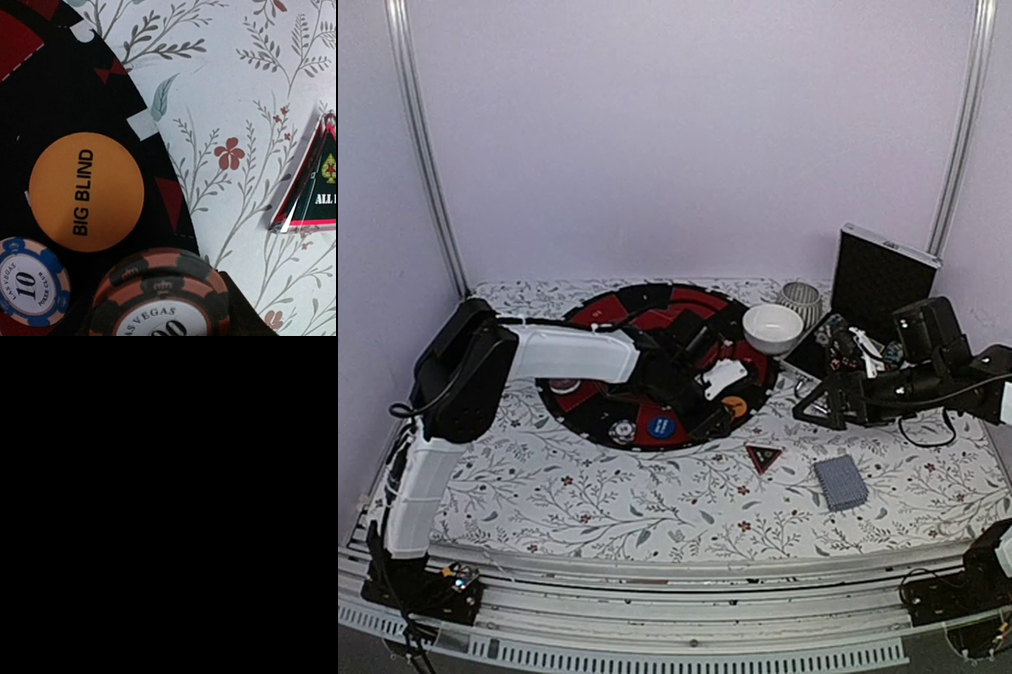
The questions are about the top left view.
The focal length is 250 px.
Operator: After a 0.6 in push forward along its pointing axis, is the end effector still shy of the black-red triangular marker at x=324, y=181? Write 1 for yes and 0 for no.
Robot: 1
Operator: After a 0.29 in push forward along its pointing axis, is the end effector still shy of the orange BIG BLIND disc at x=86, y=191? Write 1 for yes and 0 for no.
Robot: 1
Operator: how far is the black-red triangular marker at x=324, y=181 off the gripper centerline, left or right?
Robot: The off-center distance of the black-red triangular marker at x=324, y=181 from the gripper centerline is 7.9 cm to the right.
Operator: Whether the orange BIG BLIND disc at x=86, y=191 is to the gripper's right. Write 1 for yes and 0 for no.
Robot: 0
